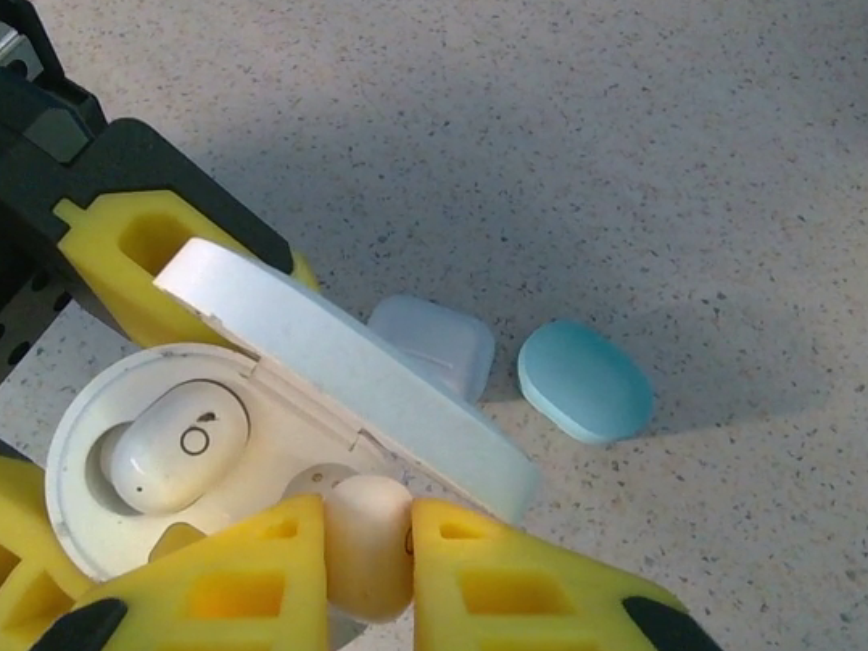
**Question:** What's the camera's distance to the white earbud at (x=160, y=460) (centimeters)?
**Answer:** 9.0

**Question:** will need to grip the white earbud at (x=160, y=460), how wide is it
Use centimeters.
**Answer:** 1.5

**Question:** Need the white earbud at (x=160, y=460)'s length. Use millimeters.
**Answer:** 21

